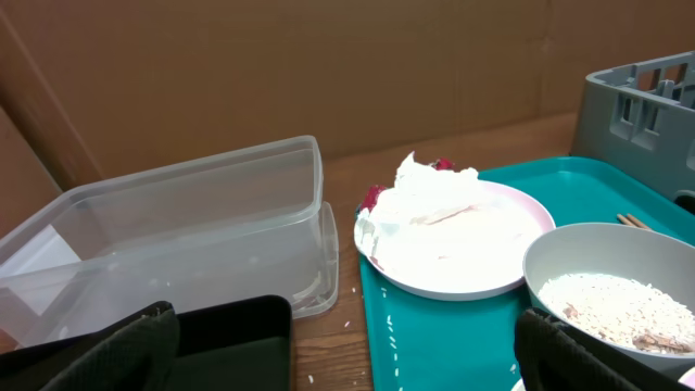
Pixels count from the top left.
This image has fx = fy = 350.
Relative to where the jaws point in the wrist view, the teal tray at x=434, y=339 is 0.148 m down.
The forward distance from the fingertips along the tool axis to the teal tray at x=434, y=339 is 0.126 m.
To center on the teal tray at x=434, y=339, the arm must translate right.
